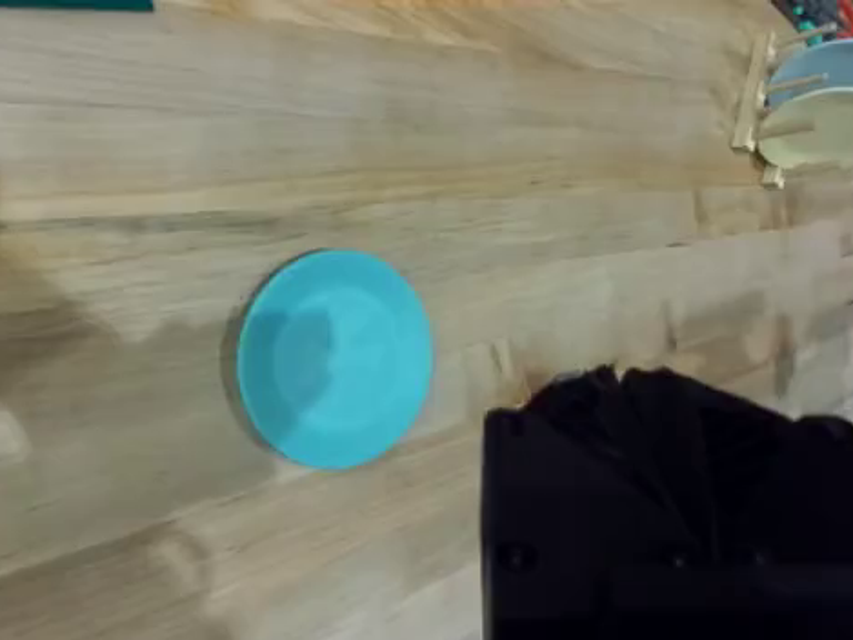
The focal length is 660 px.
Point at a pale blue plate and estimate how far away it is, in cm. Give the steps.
Location: (333, 337)
Edge pixels: (334, 251), (334, 468)
Size in the image = 468 - 251 = 217 px
Real size ≈ 11.3 cm
Depth = focal length · real size / size in the image = 660 · 11.3 / 217 = 34.4 cm
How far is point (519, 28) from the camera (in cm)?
43.5
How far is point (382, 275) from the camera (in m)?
0.364
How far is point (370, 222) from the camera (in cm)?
36.6
